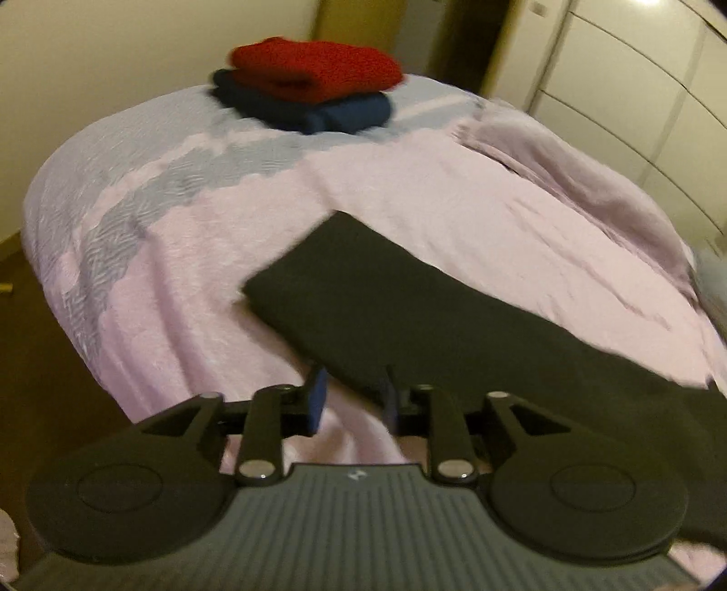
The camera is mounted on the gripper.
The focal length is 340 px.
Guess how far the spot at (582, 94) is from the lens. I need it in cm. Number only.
142.1
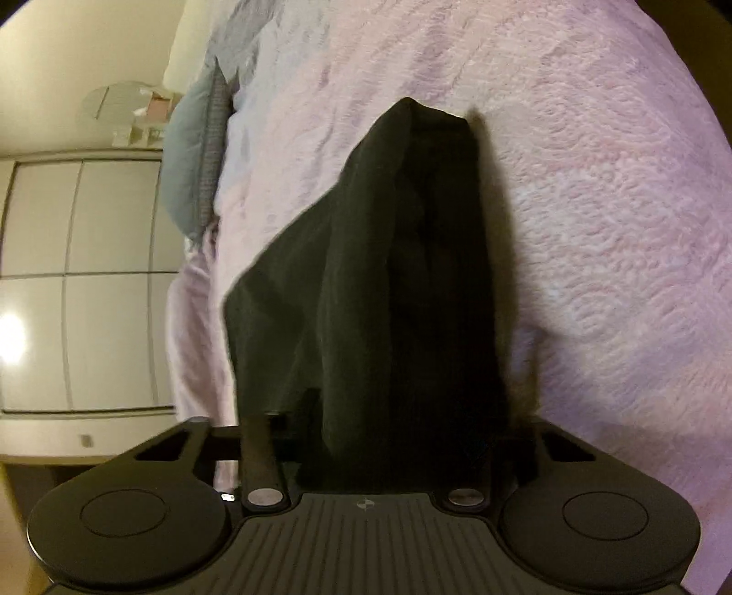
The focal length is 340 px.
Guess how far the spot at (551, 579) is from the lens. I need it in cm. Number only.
3.4
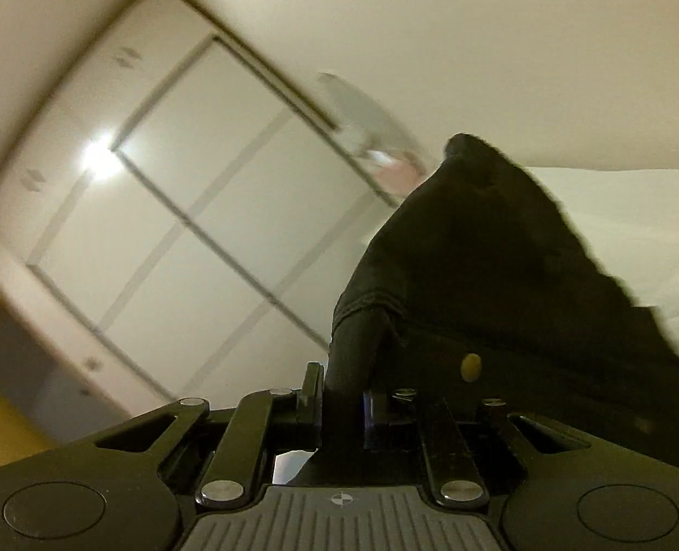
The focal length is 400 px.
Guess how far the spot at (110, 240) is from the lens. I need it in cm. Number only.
204.4
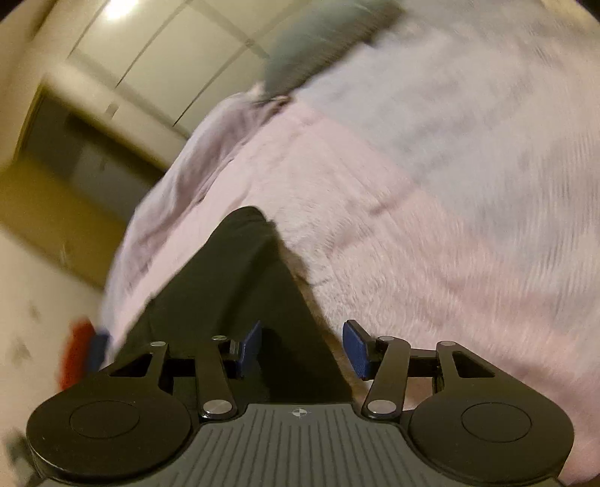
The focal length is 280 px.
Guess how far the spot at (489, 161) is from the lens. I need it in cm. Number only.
15.1
